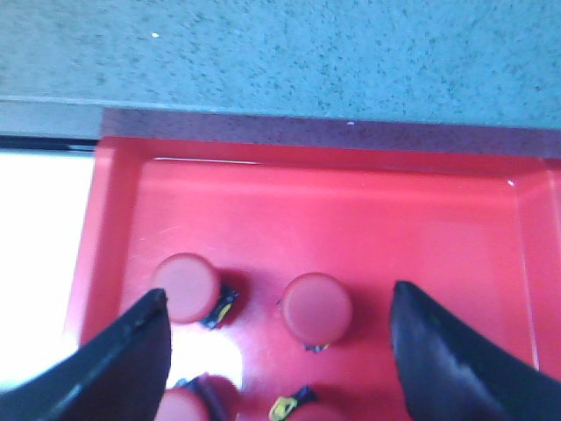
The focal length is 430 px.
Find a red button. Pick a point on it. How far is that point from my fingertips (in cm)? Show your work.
Where the fingertips would meet: at (288, 319), depth ≈ 11.7 cm
Red button: at (189, 280), depth ≈ 22.9 cm
Forward = object depth − fingertip depth = 22.9 − 11.7 = 11.2 cm
Right of the fingertips ≈ -5.0 cm
Down from the fingertips ≈ 1.0 cm
Distance = √(forward² + right² + down²) = √(11.2² + (-5.0)² + 1.0²) = 12.3 cm
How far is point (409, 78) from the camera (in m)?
0.25
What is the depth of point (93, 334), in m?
0.28
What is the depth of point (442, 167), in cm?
30.9
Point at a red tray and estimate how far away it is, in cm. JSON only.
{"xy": [465, 225], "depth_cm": 31.6}
